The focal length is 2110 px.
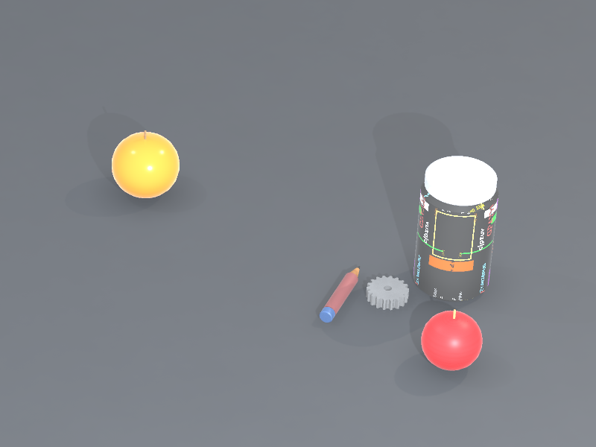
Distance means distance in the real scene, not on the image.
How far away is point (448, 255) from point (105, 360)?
14.67 inches

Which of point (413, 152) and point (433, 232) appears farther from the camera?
point (413, 152)

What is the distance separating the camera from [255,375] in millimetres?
2125

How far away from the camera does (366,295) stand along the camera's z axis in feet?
7.342

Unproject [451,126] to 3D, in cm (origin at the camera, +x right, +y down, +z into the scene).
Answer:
(18.4, -11.6, 252.4)

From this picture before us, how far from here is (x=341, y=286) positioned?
2.229 meters

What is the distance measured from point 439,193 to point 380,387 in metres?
0.210

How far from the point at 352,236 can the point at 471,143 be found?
245 mm

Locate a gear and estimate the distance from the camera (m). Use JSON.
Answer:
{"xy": [387, 293], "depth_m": 2.226}

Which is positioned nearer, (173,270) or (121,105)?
(173,270)

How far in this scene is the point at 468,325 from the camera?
211.8 centimetres

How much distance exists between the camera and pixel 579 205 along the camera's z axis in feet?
7.862

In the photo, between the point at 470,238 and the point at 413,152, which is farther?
the point at 413,152

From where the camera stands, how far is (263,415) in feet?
6.808

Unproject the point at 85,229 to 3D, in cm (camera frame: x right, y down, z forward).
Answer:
(-23.4, 0.6, 232.2)

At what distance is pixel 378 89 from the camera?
2587 mm

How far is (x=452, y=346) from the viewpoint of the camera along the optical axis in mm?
2107

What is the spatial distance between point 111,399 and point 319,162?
19.08 inches
